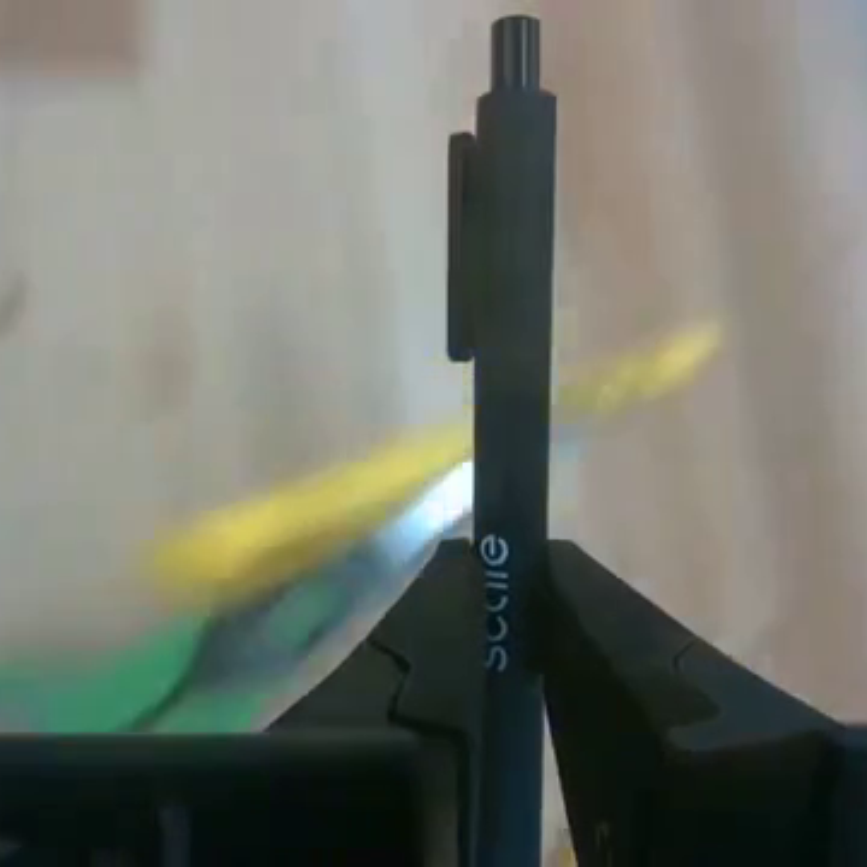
[request] How far are you from the yellow marker? Measure from the fingertips. Report lengths in inches.
[reply] I'd put it at 2.5 inches.
